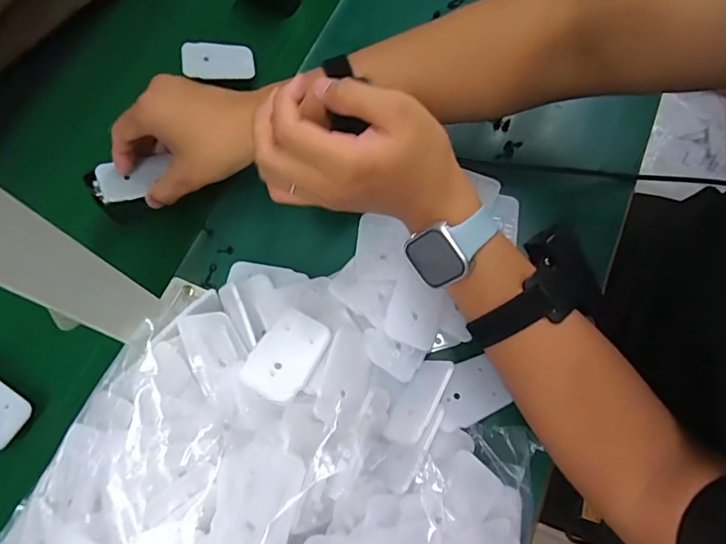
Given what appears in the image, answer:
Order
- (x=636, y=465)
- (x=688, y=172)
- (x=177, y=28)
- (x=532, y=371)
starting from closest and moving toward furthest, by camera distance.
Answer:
1. (x=636, y=465)
2. (x=532, y=371)
3. (x=177, y=28)
4. (x=688, y=172)

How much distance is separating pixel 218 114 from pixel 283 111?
125mm

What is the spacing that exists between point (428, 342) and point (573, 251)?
0.427 feet

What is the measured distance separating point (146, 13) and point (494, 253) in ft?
1.967

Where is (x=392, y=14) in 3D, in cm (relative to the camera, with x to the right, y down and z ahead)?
(3.2, -27.9, 54.2)

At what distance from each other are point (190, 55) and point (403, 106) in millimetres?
296

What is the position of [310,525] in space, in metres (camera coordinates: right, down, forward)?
(-0.034, 0.163, 0.321)

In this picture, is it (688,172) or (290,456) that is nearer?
(290,456)

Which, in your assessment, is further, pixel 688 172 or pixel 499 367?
pixel 688 172

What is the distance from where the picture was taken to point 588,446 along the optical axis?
0.316 m

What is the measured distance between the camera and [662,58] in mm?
311

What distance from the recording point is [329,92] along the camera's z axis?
31.6cm

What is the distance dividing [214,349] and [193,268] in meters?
0.102

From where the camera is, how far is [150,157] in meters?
0.455

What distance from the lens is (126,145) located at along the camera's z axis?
413 millimetres

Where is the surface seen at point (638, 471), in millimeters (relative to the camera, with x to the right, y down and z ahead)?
(163, 118, 296)

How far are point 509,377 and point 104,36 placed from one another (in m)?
0.682

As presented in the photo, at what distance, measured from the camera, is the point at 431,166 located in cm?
32.4

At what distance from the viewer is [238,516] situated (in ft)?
0.983

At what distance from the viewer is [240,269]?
421 mm

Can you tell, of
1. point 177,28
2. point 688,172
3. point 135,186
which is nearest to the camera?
point 135,186

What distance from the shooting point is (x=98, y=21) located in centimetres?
66.0
